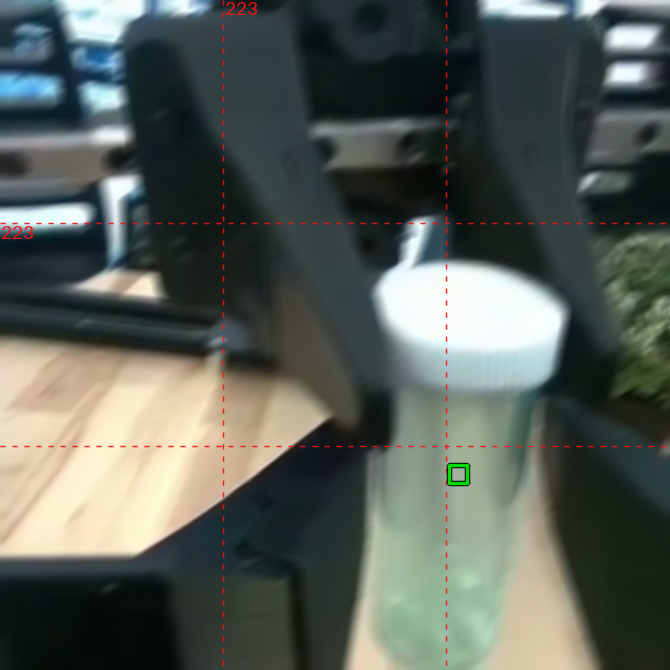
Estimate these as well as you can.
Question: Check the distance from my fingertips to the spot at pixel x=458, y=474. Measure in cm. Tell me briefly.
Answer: Roughly 1.7 centimeters.

